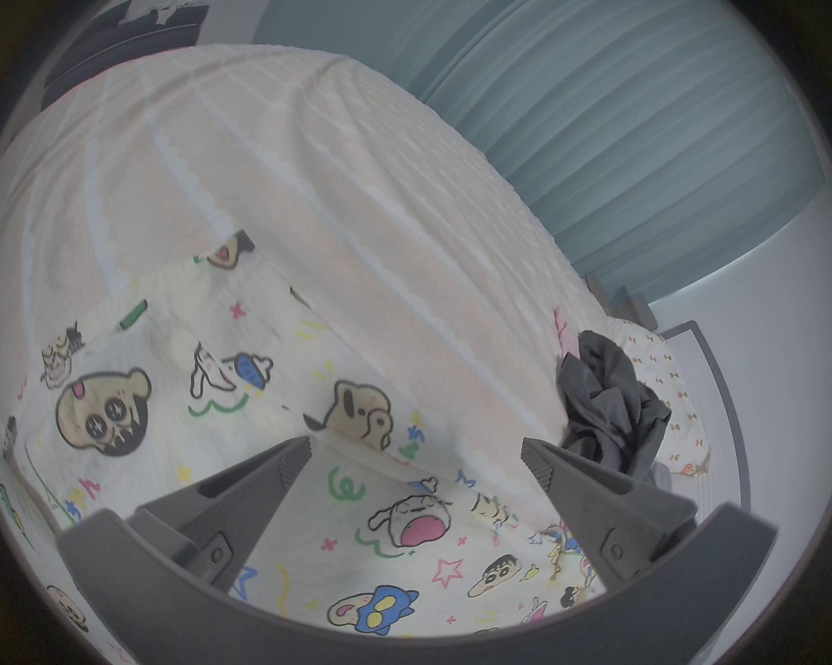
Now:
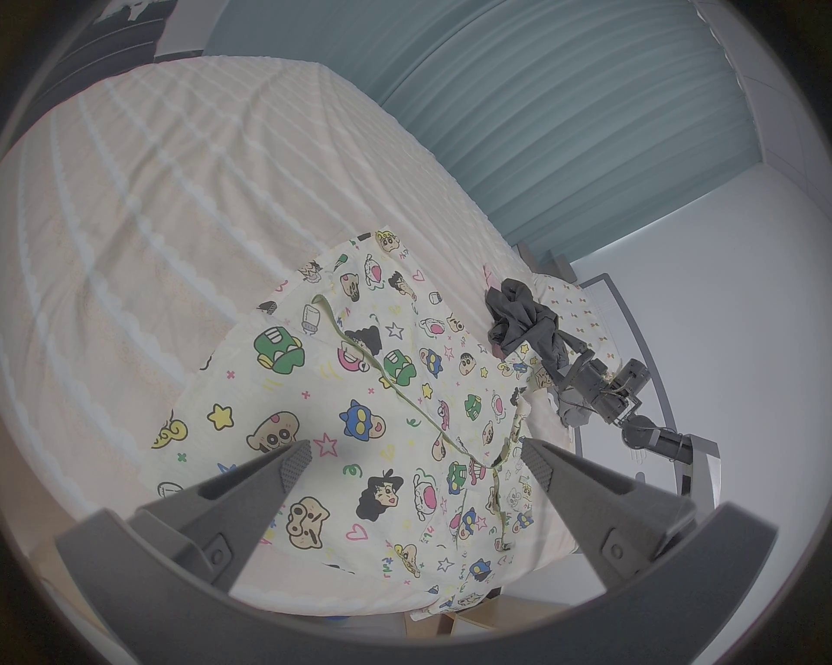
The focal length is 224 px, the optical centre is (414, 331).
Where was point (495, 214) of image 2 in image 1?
[560, 238]
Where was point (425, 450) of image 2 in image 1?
out of view
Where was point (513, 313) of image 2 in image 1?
[605, 411]
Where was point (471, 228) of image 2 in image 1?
[535, 249]
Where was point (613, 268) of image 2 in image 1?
[700, 315]
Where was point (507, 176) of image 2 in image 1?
[577, 190]
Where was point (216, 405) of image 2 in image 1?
out of view
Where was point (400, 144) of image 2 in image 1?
[435, 132]
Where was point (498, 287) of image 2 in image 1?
[575, 350]
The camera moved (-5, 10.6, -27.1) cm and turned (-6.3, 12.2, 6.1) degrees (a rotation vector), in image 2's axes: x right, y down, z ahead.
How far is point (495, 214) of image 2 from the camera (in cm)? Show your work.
Same point in image 1: (560, 238)
Lens distortion: too large to triangulate
Depth by eye ~ 137.3 cm
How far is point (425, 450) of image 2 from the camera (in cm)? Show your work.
Same point in image 1: out of view, so can't triangulate
Depth by eye ~ 26.9 cm
